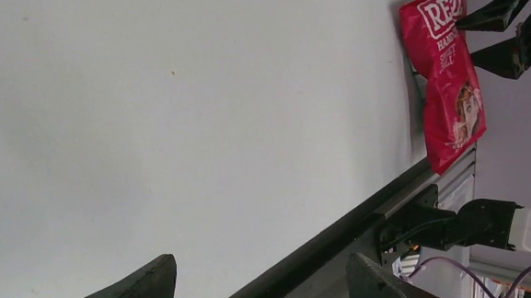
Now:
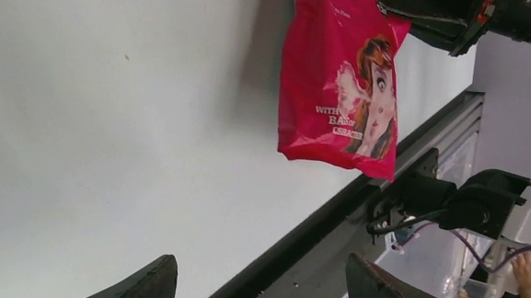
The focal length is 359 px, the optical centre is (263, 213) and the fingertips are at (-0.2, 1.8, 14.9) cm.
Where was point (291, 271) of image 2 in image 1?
[304, 286]
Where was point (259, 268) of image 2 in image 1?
[272, 280]
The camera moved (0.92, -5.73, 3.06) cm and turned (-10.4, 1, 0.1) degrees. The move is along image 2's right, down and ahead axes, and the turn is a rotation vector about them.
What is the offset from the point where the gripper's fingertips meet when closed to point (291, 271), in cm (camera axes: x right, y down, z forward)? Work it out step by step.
Same point in image 1: (304, 286)
Lens distortion: small
Without the rotation = (304, 286) rotated by (10.4, -1, -0.1) degrees = (297, 220)
Disparity in y = 220 - 271 = -51 px
Pixels from centre = 220 - 213 = 7 px
Depth = (focal length * move down - pixels from centre * move ahead) / disparity = (359 * (-5.73) - 7 * 3.06) / (-51) = (-2057.07 - 21.42) / (-51) = -2078.49 / (-51) = 40.8 cm
Right of the camera = (x - centre x) * depth / focal length = (291 - 263) * 40.8 / 359 = 3.2 cm
Down from the camera = (y - centre y) * depth / focal length = (271 - 213) * 40.8 / 359 = 6.6 cm
From the fingertips = (right, down, depth) - fingertips = (3.2, 6.6, 40.8) - (-0.2, 1.8, 14.9) = (3.4, 4.8, 25.9) cm
If I closed now, would that point be between the fingertips? no
